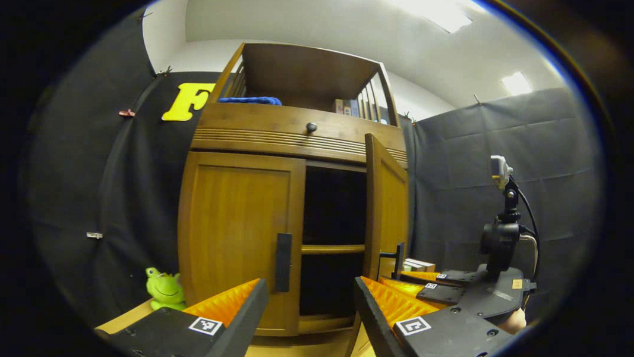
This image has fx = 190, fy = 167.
Okay, how far behind the surface at <194, 99> does the surface at <450, 119> sit? Roughly is fine.
27 cm
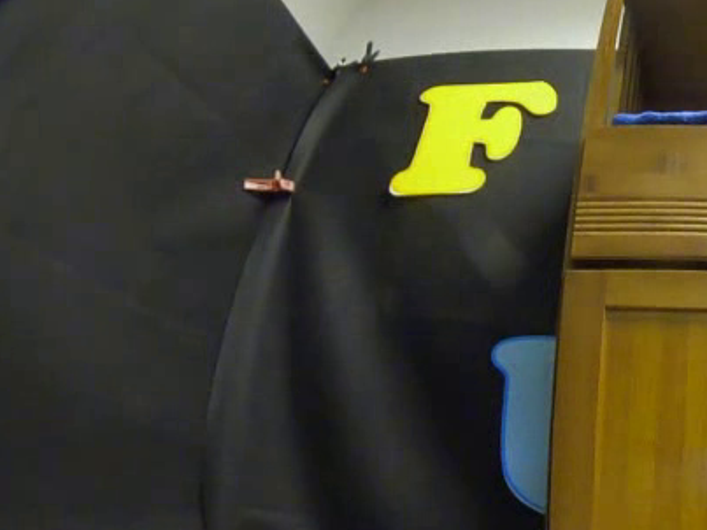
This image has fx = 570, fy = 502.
Okay, how far behind the surface at <637, 465> does the surface at <478, 190> sit? Roughly is fine.
71 cm
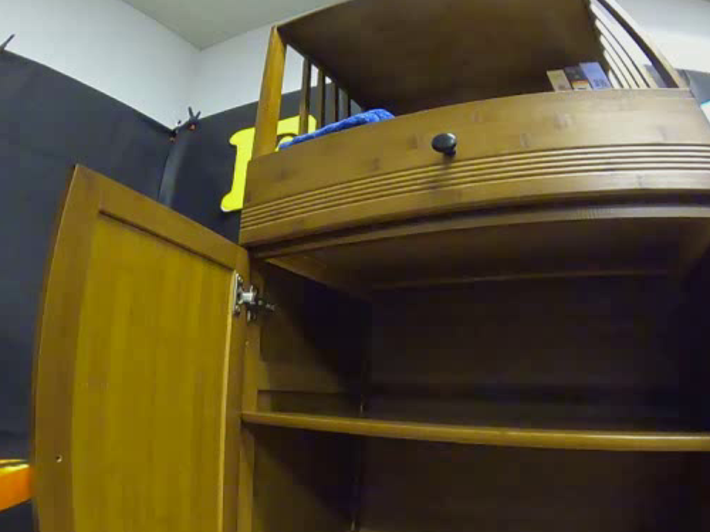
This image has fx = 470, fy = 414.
Okay, how far behind the surface at <145, 334> does the surface at <350, 204> sit? Roughly is fine.
12 cm
